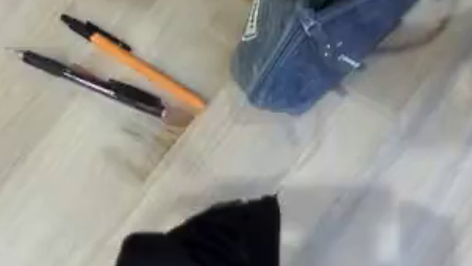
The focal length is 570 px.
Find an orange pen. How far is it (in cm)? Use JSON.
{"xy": [103, 39], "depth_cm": 48.2}
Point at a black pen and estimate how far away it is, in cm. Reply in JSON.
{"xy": [124, 93], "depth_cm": 48.0}
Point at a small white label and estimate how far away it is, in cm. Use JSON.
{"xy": [249, 36], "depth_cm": 45.3}
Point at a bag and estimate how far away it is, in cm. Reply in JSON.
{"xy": [305, 46], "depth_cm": 40.7}
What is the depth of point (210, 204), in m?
0.478
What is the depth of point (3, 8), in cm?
49.2
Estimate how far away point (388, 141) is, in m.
0.487
